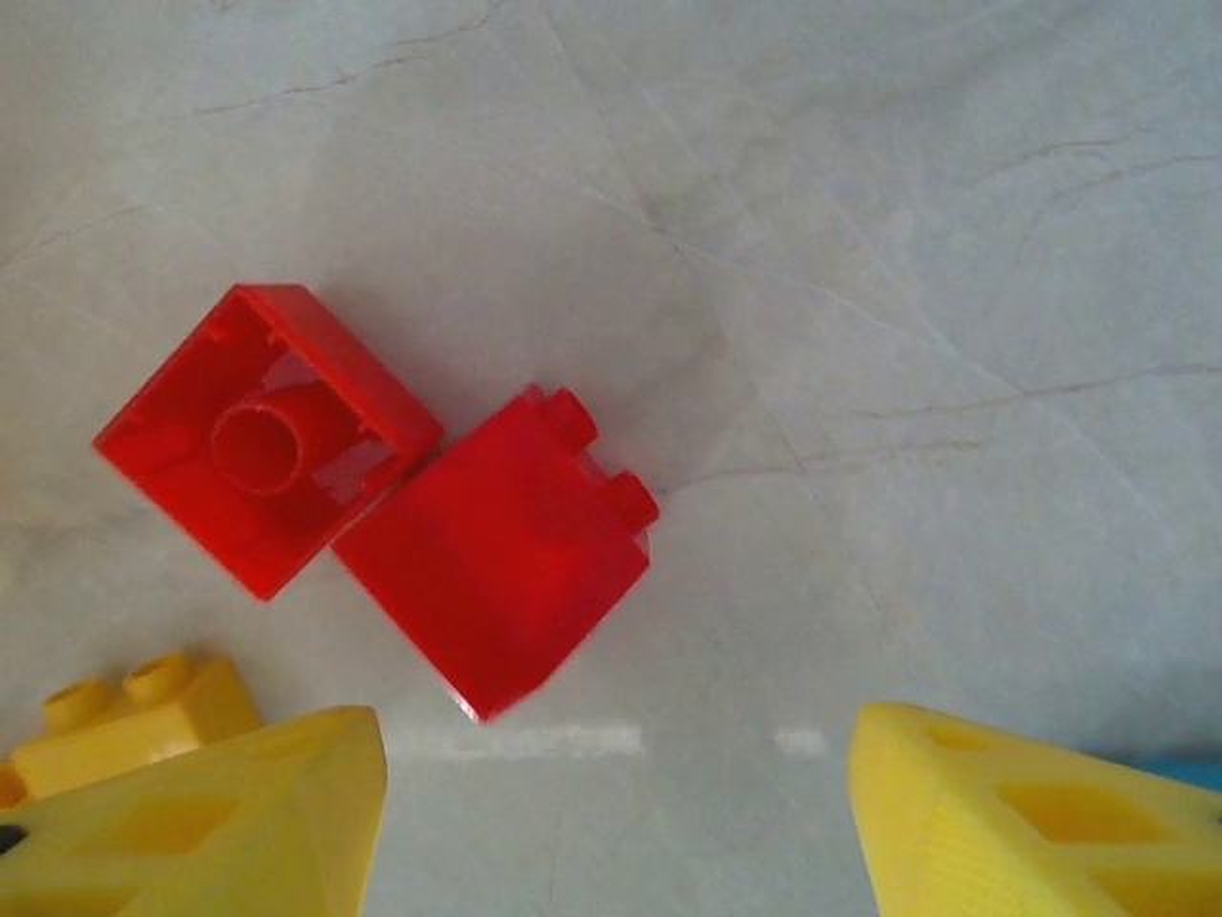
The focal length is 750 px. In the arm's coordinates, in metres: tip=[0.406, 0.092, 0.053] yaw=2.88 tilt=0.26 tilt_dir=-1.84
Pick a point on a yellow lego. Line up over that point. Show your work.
Yellow lego: pixel (134, 717)
Going straight down, the gripper lands at: (612, 622)
Gap right in the image ≈ -0.077 m
Gap up in the image ≈ -0.009 m
Image right, in the arm's axes = (cos(yaw), sin(yaw)) = (cos(2.88), sin(2.88)) = (-0.966, 0.259)
Image up, in the arm's axes = (-sin(yaw), cos(yaw)) = (-0.259, -0.966)
Move = gap right * image right + gap up * image up = -0.077 * (-0.966, 0.259) + (-0.009) * (-0.259, -0.966) = (0.077, -0.011) m
Goal = tip + move = (0.406, 0.092) + (0.077, -0.011) = (0.483, 0.081) m
Distance to move = sqrt(0.077^2 + (-0.011)^2) = 0.078 m
Lined up to begin with (within 0.02 m)? 0.078 >= 0.02, so no
